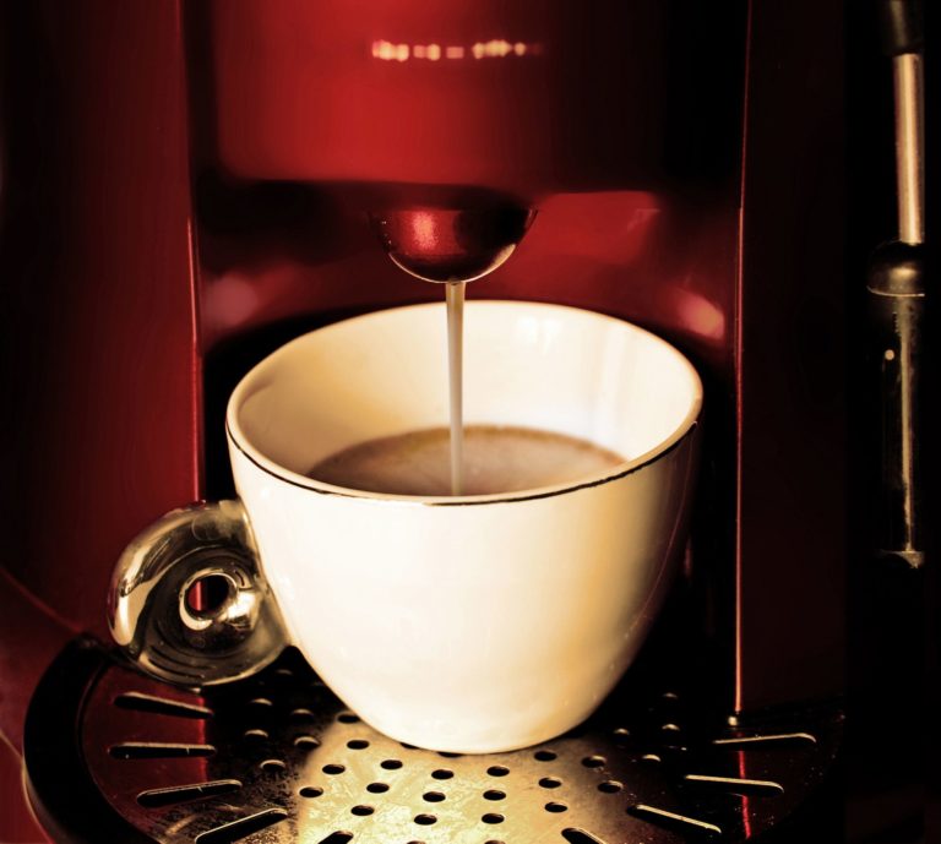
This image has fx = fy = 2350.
From where the picture was taken, the hole in drip tray at (241, 827) is about 0.351 metres away.
The distance between the lens and the cup handle at (172, 609) is 0.369 metres.
Based on the photo, the length of the stream of coffee at (455, 377) is estimated at 0.033 metres.
